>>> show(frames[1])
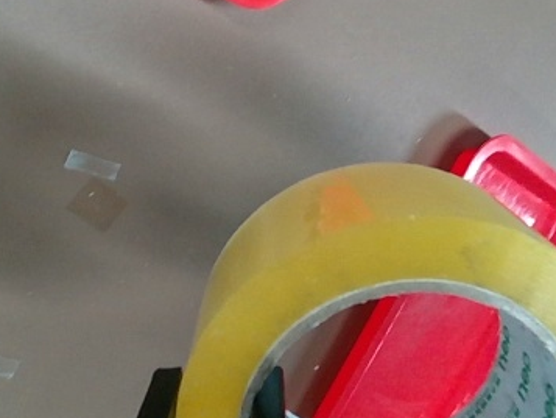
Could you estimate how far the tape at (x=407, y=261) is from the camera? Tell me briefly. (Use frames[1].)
The tape at (x=407, y=261) sits 127 mm from the camera.
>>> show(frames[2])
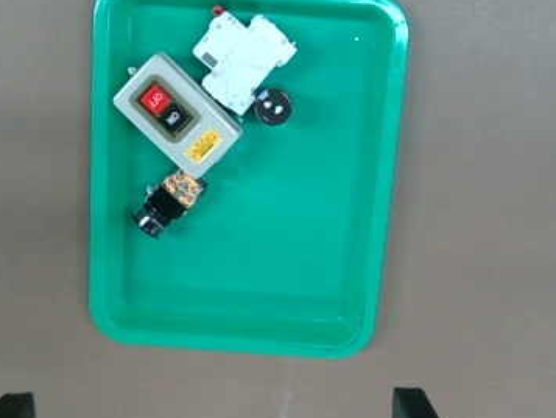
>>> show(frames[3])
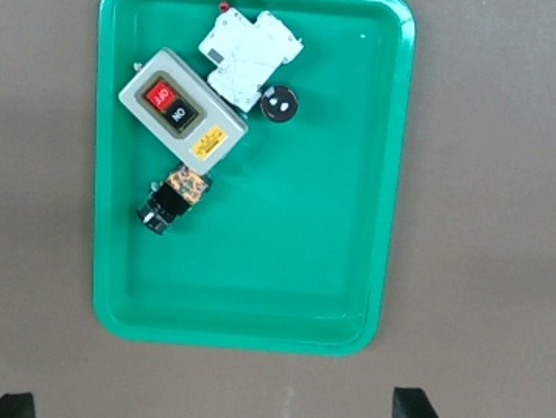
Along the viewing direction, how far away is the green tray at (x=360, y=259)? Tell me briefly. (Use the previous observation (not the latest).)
The range from the camera to the green tray at (x=360, y=259) is 564 mm.
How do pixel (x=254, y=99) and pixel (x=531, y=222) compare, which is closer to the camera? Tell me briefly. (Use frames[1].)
Comparing pixel (x=254, y=99) with pixel (x=531, y=222), the nearer to the camera is pixel (x=254, y=99).
